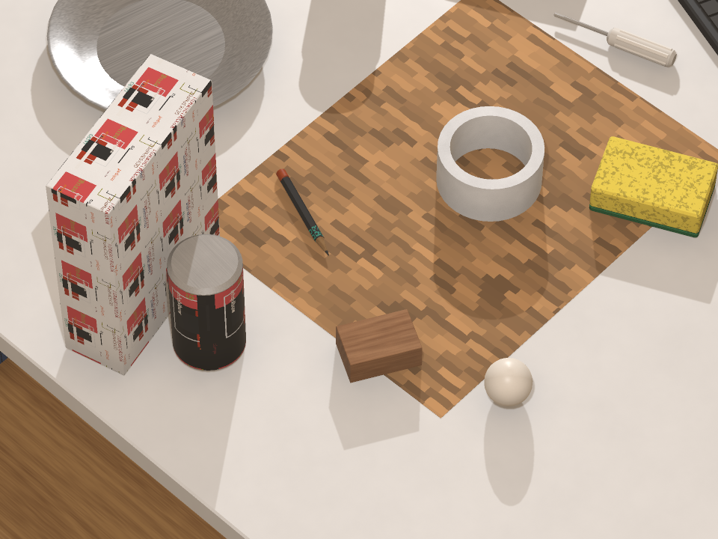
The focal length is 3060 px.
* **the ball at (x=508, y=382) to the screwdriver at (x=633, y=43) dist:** 0.4m
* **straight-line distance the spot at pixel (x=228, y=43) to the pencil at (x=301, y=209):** 0.2m
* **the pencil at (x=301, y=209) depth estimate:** 2.8m
